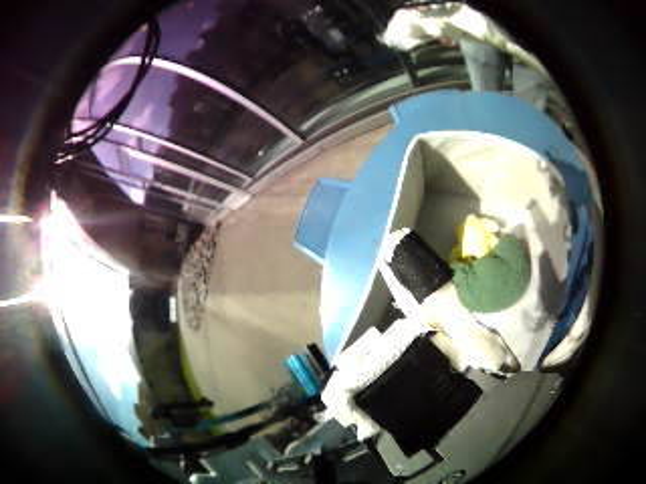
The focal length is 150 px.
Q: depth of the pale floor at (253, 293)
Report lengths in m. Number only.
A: 2.000
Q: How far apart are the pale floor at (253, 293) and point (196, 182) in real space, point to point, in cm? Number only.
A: 220.7
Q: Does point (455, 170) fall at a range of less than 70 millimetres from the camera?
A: no
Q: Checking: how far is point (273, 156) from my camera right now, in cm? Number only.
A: 178.3
